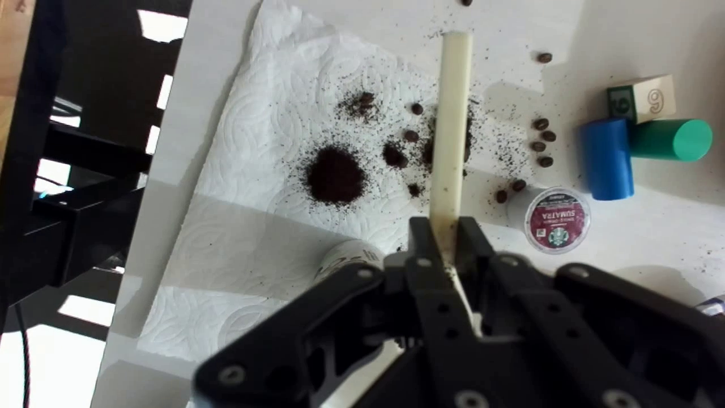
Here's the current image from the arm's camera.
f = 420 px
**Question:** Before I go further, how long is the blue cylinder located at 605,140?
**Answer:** Looks like 61 mm.

